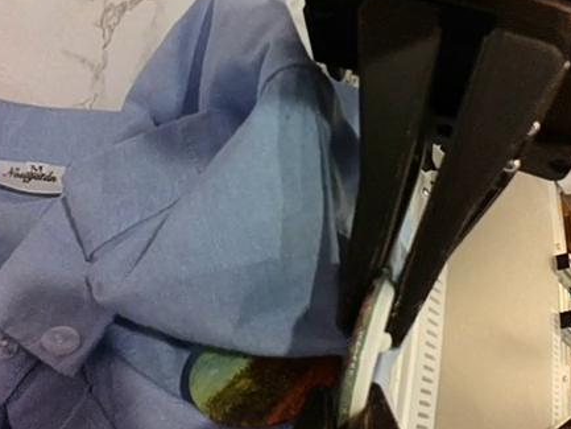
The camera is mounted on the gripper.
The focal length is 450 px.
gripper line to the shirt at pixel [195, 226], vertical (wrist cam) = Up by 33mm
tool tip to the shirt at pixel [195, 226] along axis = 23mm
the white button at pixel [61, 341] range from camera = 116mm
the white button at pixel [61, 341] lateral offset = Left by 90mm
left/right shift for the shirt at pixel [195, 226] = Left by 34mm
